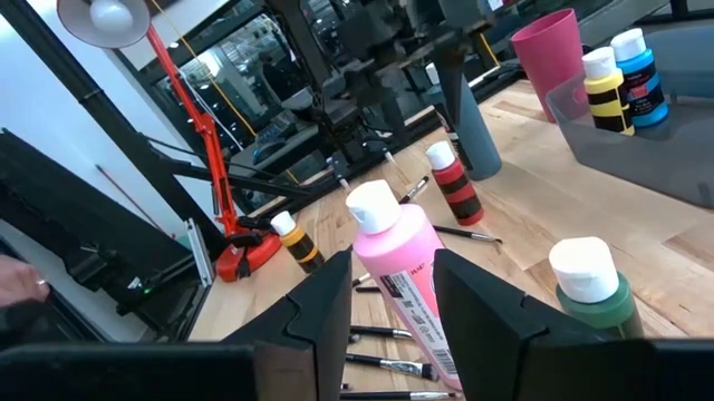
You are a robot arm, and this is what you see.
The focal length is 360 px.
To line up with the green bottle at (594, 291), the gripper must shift right.
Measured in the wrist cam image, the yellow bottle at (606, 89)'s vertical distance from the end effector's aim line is 0.033 m up.
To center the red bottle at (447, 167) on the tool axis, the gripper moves 0.081 m right and 0.048 m down.
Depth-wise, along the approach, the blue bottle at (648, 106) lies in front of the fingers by 0.302 m.
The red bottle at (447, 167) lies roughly 0.301 m from the fingertips.
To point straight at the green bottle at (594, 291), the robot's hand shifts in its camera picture down.
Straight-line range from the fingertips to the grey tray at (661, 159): 0.297 m.
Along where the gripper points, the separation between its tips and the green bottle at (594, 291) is 0.047 m.
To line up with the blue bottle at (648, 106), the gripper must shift right.
